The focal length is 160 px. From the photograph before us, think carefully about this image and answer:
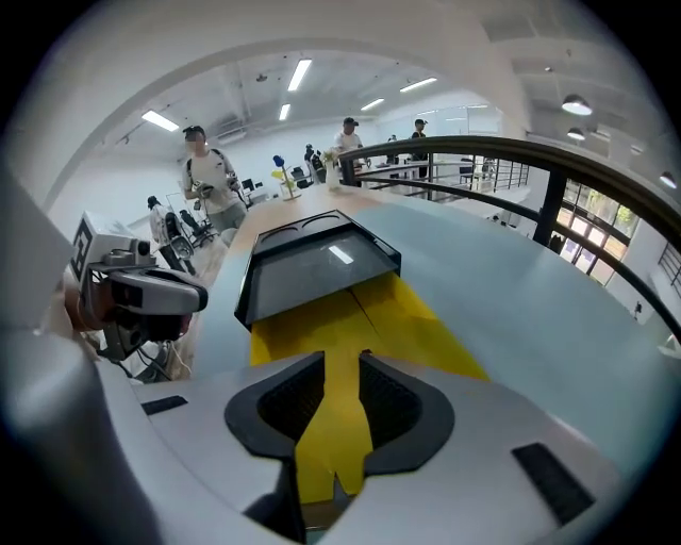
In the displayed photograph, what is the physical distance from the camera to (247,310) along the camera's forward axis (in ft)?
0.569

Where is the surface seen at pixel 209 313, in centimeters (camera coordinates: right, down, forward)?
(-27.9, 8.0, 27.9)

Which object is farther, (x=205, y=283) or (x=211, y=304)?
(x=205, y=283)

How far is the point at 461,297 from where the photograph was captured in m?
0.205

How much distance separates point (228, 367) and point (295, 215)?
667 mm

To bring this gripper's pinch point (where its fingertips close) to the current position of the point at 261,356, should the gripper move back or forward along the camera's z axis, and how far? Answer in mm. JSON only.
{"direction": "forward", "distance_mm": 51}

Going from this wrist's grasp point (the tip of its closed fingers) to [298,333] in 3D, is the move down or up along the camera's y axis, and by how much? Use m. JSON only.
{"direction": "down", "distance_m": 0.024}

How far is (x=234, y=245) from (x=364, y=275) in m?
0.606

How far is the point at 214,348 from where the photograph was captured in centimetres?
21.0

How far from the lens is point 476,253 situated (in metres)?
0.272

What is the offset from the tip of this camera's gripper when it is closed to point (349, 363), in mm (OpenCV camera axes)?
(16, 44, 57)

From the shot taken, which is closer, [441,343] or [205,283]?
[441,343]

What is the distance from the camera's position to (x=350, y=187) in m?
1.031

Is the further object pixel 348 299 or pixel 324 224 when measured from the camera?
pixel 324 224

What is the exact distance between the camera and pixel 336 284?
0.593ft

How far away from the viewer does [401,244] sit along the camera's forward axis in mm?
343

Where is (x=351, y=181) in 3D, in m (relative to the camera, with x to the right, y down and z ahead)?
(0.091, -0.824, 1.291)

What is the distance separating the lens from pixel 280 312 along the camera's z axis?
0.164 meters

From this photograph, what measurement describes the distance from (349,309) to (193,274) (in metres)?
3.430

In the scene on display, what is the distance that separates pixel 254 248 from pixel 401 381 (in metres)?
0.304

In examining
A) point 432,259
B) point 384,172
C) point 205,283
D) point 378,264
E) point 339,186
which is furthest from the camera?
point 205,283

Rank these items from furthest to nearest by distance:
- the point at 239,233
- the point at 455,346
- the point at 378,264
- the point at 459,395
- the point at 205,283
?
the point at 205,283, the point at 239,233, the point at 378,264, the point at 455,346, the point at 459,395

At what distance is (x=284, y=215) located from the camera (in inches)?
29.55

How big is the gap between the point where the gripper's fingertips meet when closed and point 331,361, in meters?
0.077

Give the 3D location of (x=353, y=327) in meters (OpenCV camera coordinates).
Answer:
(0.016, 0.066, 0.199)

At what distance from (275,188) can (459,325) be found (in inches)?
221.52

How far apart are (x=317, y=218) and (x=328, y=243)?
0.112 m
